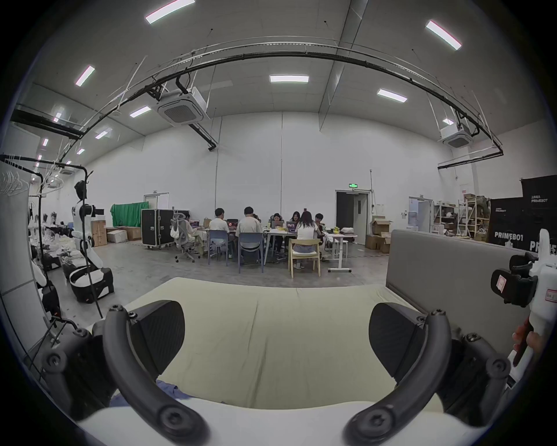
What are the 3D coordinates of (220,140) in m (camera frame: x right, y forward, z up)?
(-2.466, 6.123, 3.495)

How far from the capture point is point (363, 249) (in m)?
5.608

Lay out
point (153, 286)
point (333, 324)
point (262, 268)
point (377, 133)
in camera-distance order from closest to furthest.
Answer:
point (333, 324) < point (153, 286) < point (262, 268) < point (377, 133)

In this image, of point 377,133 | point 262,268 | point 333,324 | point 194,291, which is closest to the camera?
point 333,324

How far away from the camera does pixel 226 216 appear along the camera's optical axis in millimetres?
6232

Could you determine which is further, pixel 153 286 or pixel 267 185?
pixel 267 185

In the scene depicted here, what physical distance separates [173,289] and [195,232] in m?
2.971

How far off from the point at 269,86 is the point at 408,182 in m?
7.163

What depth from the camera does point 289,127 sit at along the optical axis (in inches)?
236.81

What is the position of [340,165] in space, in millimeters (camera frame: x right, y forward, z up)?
(2463, 6040, 2314)

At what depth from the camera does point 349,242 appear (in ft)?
22.823

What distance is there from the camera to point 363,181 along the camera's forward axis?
19.827 ft

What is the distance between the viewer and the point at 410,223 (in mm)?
3918

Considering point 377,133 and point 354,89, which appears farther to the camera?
point 377,133

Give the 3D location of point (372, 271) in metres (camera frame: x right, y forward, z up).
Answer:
(2.018, 3.090, -1.023)

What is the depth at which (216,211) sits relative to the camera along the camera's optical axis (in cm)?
353.7

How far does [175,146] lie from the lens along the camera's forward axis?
20.245 ft

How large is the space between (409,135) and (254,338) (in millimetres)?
9885

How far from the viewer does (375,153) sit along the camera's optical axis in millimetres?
5960

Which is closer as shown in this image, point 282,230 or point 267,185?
point 282,230

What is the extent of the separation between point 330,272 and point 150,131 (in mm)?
9994

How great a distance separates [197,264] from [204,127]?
603.1 cm

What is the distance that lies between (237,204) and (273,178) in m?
1.699
